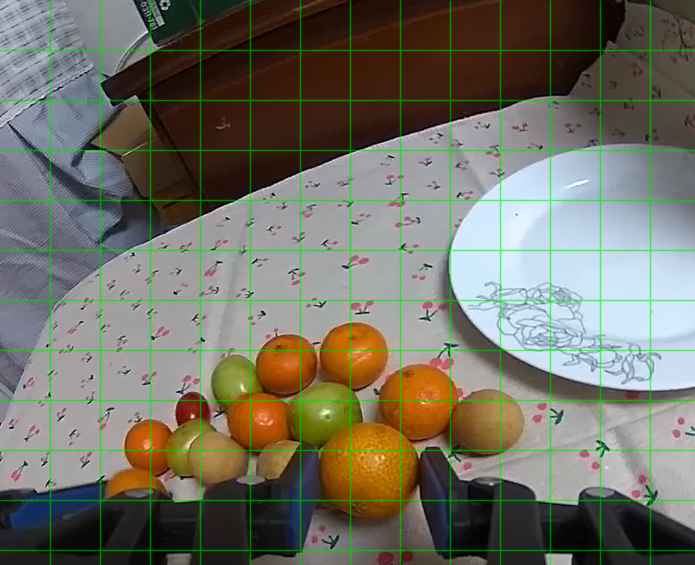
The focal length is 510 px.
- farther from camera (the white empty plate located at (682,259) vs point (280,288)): point (280,288)
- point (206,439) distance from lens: 22 cm
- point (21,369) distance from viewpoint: 72 cm
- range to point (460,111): 44 cm
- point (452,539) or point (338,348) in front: point (452,539)
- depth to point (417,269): 30 cm
